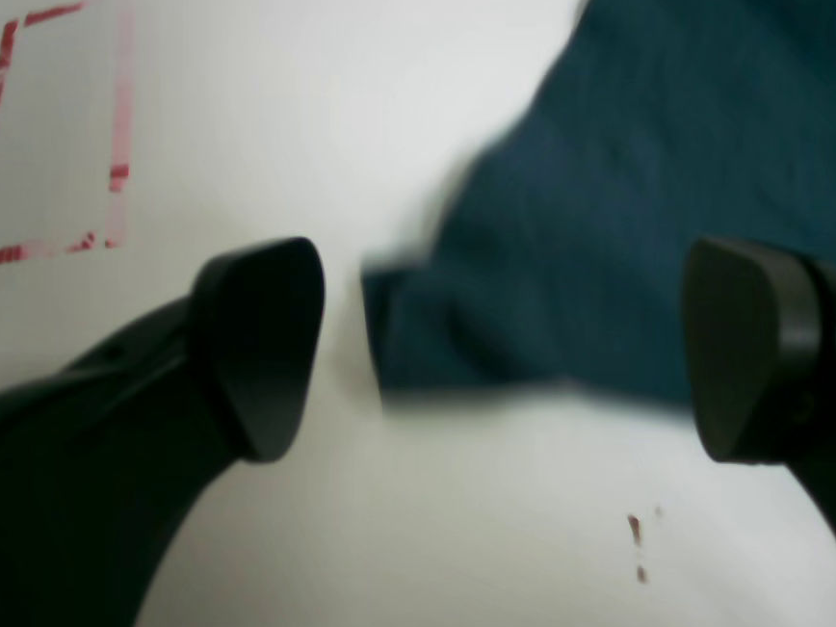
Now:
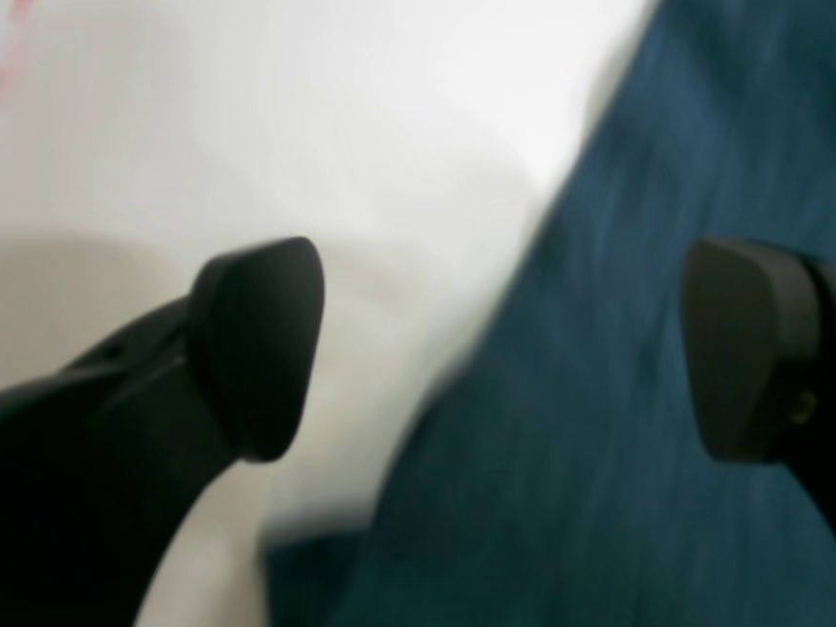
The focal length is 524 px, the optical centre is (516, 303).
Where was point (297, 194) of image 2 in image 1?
hidden
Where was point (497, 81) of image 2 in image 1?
[428, 153]
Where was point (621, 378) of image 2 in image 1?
[547, 342]
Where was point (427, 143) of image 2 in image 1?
[385, 206]
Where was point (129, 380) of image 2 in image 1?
on the gripper
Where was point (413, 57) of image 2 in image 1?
[369, 150]
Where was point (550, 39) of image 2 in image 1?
[461, 116]
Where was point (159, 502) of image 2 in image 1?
on the gripper
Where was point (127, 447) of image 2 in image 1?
on the gripper
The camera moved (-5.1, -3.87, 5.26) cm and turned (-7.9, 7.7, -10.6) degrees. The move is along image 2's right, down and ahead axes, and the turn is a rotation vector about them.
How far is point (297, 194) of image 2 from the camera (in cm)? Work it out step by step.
Match in image 1: hidden, so can't triangulate
Estimated depth ≈ 17.1 cm
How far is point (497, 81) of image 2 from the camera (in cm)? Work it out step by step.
Match in image 1: (428, 153)
Lens distortion: small
Corrected for the turn = (428, 153) rotated by (7.9, -7.7, 10.6) degrees = (386, 43)
Shift in x = 386 − 497 = -111 px
Pixels from centre = 386 − 516 = -130 px
Depth = (focal length × move right − pixels from centre × move ahead) ÷ shift = (524 × (-5.1) − (-130) × 5.26) ÷ (-111) = (-2672.4 − (-683.8)) ÷ (-111) = -1988.6 ÷ (-111) = 17.9 cm
